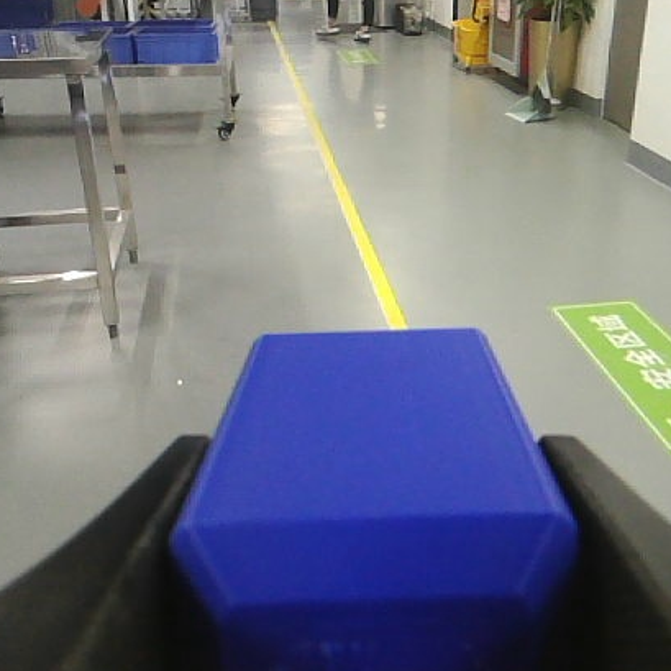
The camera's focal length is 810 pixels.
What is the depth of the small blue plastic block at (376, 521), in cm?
9.0
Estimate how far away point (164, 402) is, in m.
1.978
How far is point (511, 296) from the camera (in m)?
2.533
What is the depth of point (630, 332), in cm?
231.3
